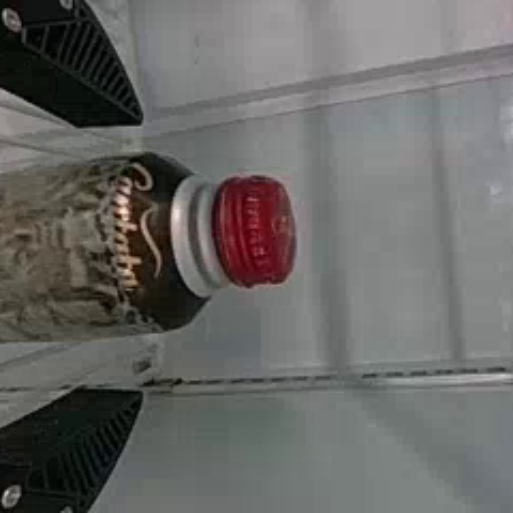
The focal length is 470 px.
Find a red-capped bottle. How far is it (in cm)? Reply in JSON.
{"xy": [86, 251], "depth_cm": 14.0}
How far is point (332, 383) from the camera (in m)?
0.276
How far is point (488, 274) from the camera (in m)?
0.290
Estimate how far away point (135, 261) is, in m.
0.141
